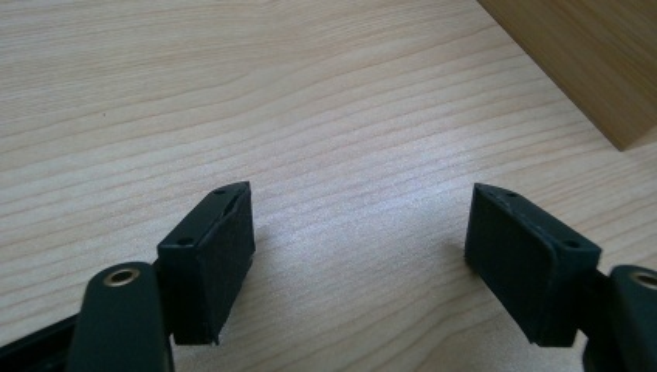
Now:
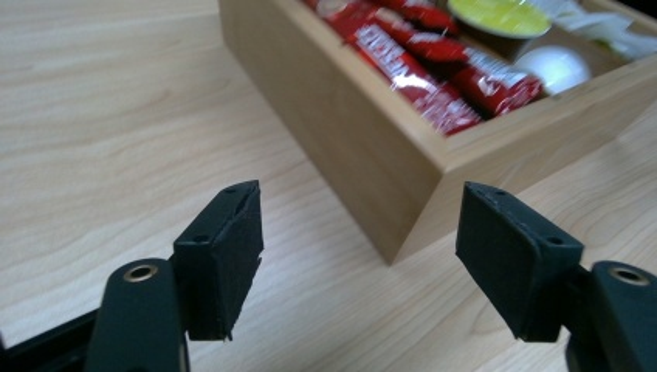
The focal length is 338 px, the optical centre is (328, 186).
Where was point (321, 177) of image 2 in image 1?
[515, 44]
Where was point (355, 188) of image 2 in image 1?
[589, 40]
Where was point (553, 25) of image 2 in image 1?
out of view
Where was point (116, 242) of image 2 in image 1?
[282, 85]
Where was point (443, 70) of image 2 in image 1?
out of view
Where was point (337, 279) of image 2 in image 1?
[546, 156]
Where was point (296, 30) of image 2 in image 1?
out of view
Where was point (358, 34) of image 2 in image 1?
out of view
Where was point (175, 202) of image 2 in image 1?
[342, 52]
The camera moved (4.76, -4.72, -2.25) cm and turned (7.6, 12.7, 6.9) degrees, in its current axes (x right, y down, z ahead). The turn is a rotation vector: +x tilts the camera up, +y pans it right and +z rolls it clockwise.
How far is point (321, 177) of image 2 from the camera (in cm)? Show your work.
Same point in image 1: (515, 44)
Lens distortion: small
With the camera's turn undone = (515, 44) rotated by (-7.6, -12.7, -6.9) degrees = (408, 89)
Disparity in y = 89 - 177 = -88 px
Pixels from centre = 89 - 186 = -97 px
Depth = (focal length × move down - pixels from centre × move ahead) / disparity = (338 × (-4.72) - (-97) × (-2.25)) / (-88) = (-1595.36 - 218.25) / (-88) = -1813.61 / (-88) = 20.6 cm
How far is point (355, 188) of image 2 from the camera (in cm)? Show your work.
Same point in image 1: (589, 40)
Lens distortion: small
With the camera's turn undone = (589, 40) rotated by (-7.6, -12.7, -6.9) degrees = (464, 84)
Disparity in x = 464 - 355 = 109 px
Pixels from centre = 464 - 328 = 136 px
Depth = (focal length × move right - pixels from centre × move ahead) / disparity = (338 × 4.76 - 136 × (-2.25)) / 109 = (1608.88 - (-306)) / 109 = 1914.88 / 109 = 17.6 cm
